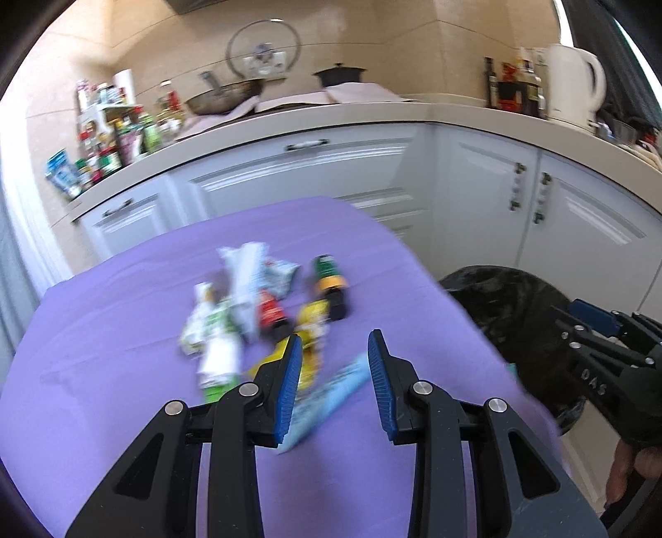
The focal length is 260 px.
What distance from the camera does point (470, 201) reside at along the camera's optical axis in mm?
641

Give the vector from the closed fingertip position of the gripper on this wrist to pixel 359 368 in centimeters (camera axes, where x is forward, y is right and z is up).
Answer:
(2.6, 1.6, -2.3)

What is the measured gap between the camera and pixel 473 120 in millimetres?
482

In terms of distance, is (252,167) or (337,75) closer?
(252,167)

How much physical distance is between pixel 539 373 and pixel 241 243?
51.3cm

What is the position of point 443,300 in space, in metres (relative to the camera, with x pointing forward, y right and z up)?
(0.211, 0.097, -0.020)

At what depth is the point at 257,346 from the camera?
196mm

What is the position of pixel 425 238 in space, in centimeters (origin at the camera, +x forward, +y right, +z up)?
(92.3, 34.6, 15.0)

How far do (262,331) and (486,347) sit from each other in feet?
0.579

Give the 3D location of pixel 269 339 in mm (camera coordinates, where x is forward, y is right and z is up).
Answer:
(190, -51, -48)

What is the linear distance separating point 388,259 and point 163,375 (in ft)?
0.829

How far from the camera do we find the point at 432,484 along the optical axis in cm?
4.0

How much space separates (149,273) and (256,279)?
0.241 metres

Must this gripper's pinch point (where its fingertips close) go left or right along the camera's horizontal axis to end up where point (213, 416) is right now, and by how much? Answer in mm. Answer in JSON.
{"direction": "left", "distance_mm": 39}

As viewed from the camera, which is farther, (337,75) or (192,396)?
(337,75)

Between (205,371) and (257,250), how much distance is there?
0.130 meters

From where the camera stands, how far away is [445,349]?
17.1 centimetres

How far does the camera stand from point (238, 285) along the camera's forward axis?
194 millimetres

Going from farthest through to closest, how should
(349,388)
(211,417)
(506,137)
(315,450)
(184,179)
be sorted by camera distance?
1. (184,179)
2. (506,137)
3. (349,388)
4. (315,450)
5. (211,417)

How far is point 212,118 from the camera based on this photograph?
2.103ft

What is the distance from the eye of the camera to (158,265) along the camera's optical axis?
32.9cm

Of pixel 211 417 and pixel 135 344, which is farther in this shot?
pixel 135 344

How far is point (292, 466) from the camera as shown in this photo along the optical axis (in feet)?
0.390

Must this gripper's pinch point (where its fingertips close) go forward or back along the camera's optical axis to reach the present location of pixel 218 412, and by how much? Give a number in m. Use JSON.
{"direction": "back", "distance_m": 0.067}

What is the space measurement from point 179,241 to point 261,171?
35.0 centimetres

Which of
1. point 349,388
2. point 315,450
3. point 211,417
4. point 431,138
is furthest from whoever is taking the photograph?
point 431,138

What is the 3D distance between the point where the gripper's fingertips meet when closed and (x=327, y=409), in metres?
0.048
